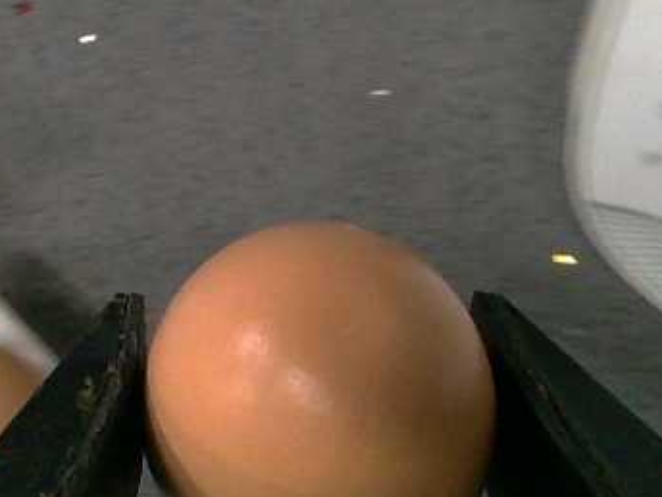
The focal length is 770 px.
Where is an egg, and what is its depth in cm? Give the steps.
Pixel: (324, 403)
Edges: (147, 411), (493, 411)
Size in pixels = 493 - 147 = 346 px
Physical size ≈ 3.7 cm
Distance = focal length * physical size / size in pixels = 770 * 3.7 / 346 = 8.2 cm
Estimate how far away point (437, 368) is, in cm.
7.9
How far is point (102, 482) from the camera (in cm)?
7.8
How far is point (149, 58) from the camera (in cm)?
36.2
